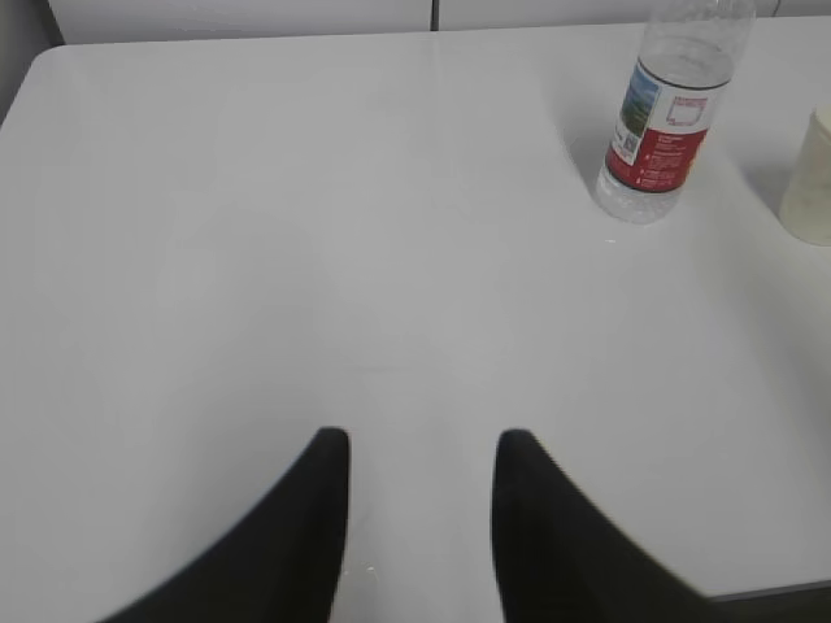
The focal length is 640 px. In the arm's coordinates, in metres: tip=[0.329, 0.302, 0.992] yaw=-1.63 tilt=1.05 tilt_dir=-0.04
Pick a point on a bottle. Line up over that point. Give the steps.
Bottle: at (665, 123)
Where the gripper would land: below the image
Gap right in the image ≈ 0.154 m
Gap up in the image ≈ 0.299 m
Image right, in the arm's axes = (cos(yaw), sin(yaw)) = (cos(-1.63), sin(-1.63)) = (-0.059, -0.998)
Image up, in the arm's axes = (-sin(yaw), cos(yaw)) = (0.998, -0.059)
Move = gap right * image right + gap up * image up = 0.154 * (-0.059, -0.998) + 0.299 * (0.998, -0.059) = (0.289, -0.171) m
New position = tip + move = (0.329, 0.302) + (0.289, -0.171) = (0.618, 0.131) m
Length of the move = sqrt(0.289^2 + (-0.171)^2) = 0.336 m
Already lined up (within 0.02 m)? 0.336 >= 0.02, so no
